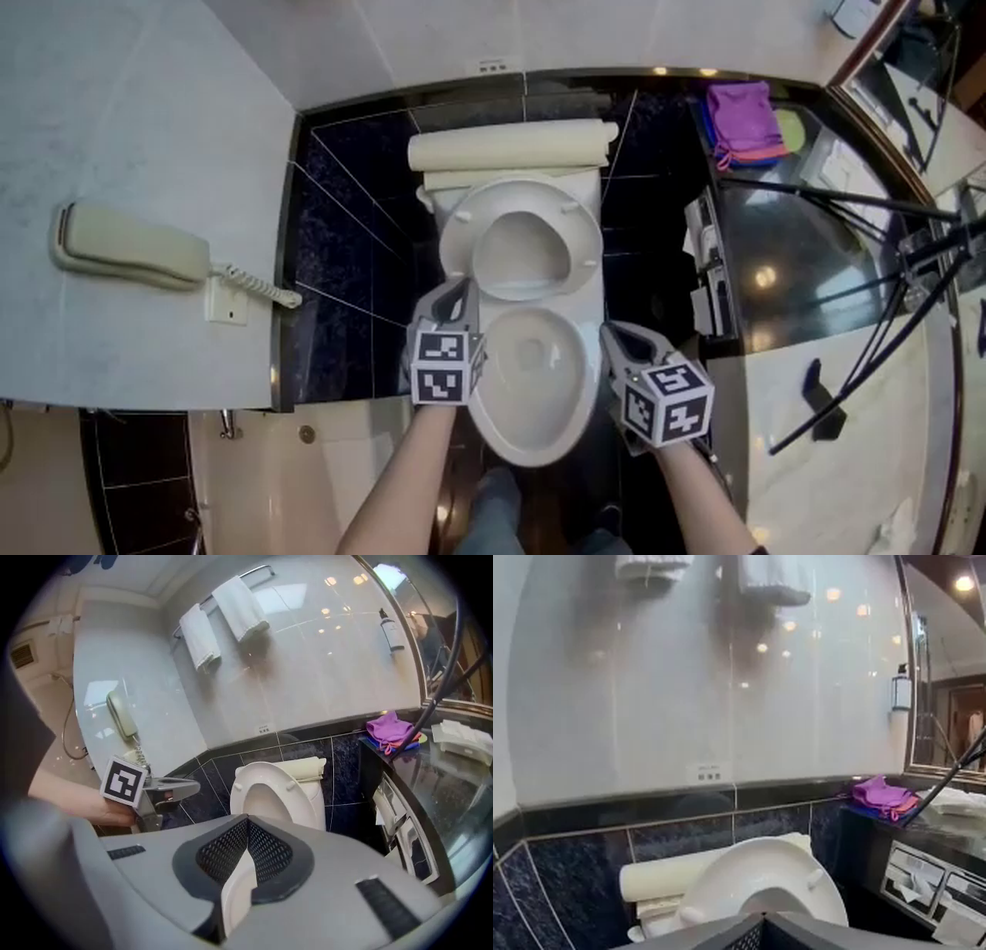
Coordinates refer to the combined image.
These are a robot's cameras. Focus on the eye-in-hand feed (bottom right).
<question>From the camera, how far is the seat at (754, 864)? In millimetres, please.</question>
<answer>It's about 295 mm away.</answer>
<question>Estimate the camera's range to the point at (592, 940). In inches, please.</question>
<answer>Depth: 13.9 in.</answer>
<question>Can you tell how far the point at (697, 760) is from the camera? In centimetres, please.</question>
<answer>It's about 44.9 cm away.</answer>
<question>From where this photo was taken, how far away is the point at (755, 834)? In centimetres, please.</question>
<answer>Looks like 50.1 cm.</answer>
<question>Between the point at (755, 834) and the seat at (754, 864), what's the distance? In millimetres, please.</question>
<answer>My estimate is 209 mm.</answer>
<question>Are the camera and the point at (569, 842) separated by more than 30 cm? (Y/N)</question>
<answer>Y</answer>
